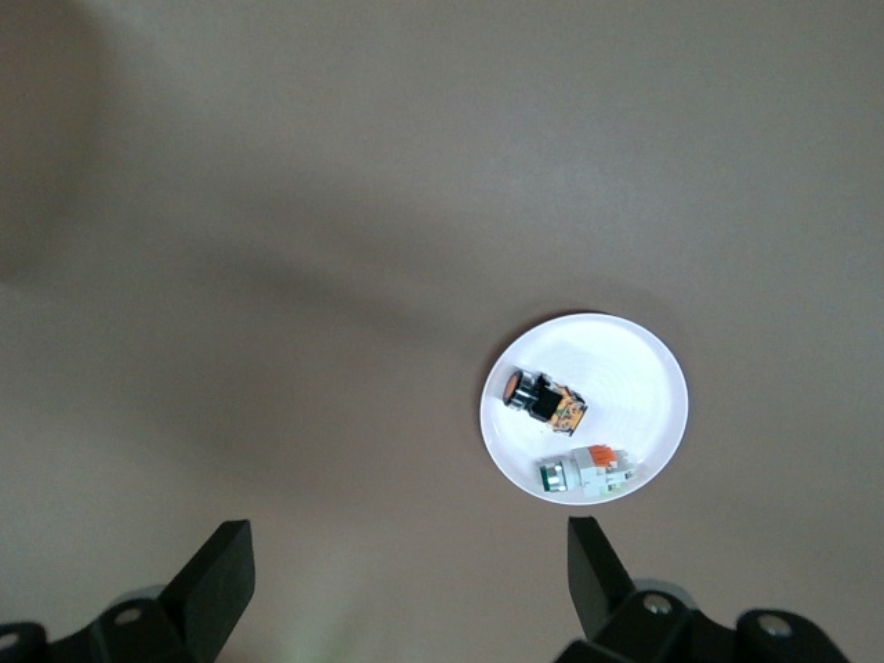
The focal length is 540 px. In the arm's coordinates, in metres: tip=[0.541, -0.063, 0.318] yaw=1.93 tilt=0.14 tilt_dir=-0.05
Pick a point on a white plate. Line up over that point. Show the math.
White plate: at (627, 376)
Where the gripper would land: (449, 313)
Gap right in the image ≈ 0.159 m
Gap up in the image ≈ -0.057 m
Image right, in the arm's axes = (cos(yaw), sin(yaw)) = (cos(1.93), sin(1.93)) = (-0.352, 0.936)
Image up, in the arm's axes = (-sin(yaw), cos(yaw)) = (-0.936, -0.352)
Move = gap right * image right + gap up * image up = 0.159 * (-0.352, 0.936) + (-0.057) * (-0.936, -0.352) = (-0.003, 0.169) m
Target = tip + move = (0.541, -0.063) + (-0.003, 0.169) = (0.538, 0.106) m
Length of the move = sqrt((-0.003)^2 + 0.169^2) = 0.169 m
Lined up to begin with (within 0.02 m)? 0.169 >= 0.02, so no
